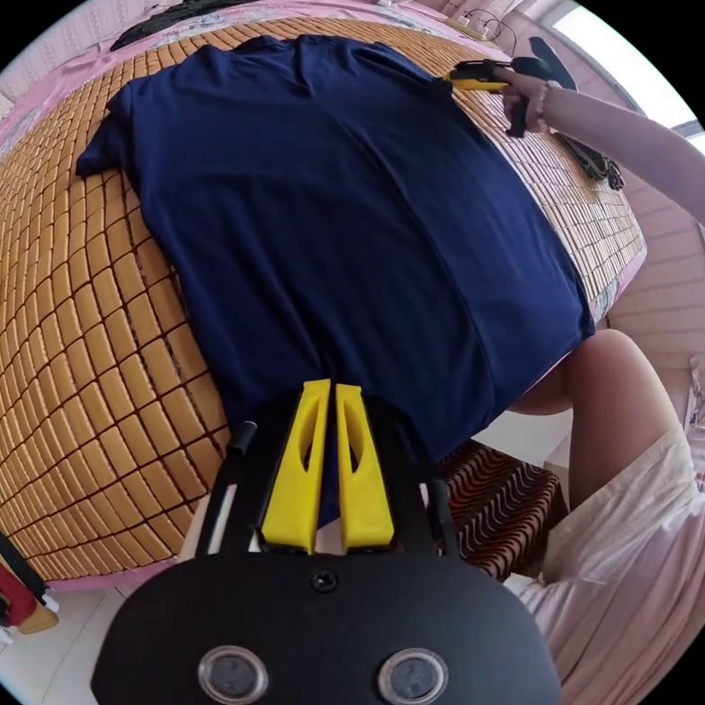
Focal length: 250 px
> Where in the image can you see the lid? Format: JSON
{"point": null}
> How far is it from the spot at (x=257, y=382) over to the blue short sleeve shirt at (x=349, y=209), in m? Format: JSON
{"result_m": 0.178}
